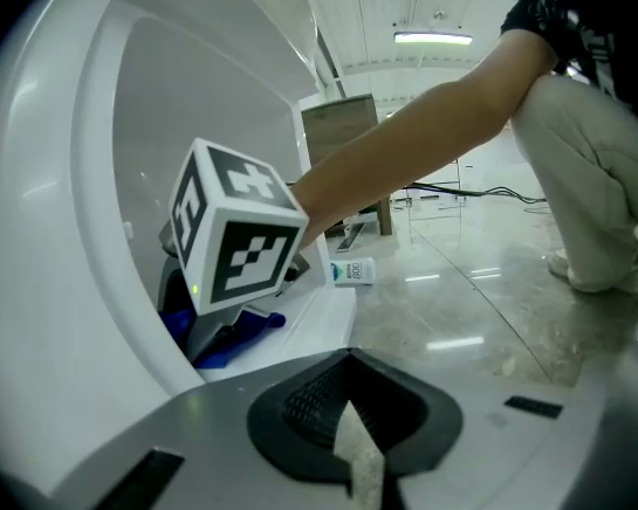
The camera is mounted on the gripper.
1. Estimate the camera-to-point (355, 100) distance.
28.8 in
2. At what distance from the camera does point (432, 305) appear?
11.1 in
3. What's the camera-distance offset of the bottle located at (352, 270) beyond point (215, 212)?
13.7 in
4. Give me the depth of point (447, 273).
14.7 in
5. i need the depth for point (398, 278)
16.3 in
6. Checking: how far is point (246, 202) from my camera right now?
3.4 in
